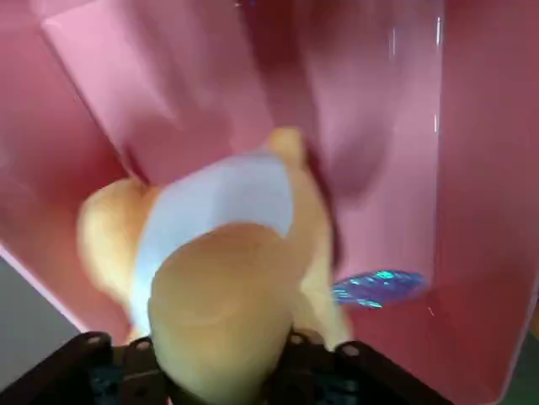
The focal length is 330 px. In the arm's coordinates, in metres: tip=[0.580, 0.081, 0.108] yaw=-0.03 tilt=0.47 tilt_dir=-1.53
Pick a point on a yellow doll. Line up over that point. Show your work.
Yellow doll: pixel (214, 257)
Going straight down, the gripper lands at: (256, 192)
Error right in the image ≈ -0.011 m
Error up in the image ≈ 0.055 m, after correcting for the viewing angle (in raw pixels, the point is below the landing spot)
Image right, in the arm's axes = (cos(yaw), sin(yaw)) = (cos(-0.03), sin(-0.03)) = (1.000, -0.030)
Image up, in the arm's axes = (-sin(yaw), cos(yaw)) = (0.030, 1.000)
Move = error right × image right + error up × image up = -0.011 × (1.000, -0.030) + 0.055 × (0.030, 1.000) = (-0.009, 0.055) m
Goal = tip + move = (0.580, 0.081) + (-0.009, 0.055) = (0.571, 0.136) m
Length of the move = √((-0.009)² + 0.055²) = 0.056 m
Lined up before the move (within 0.02 m)? 0.056 ≥ 0.02, so no
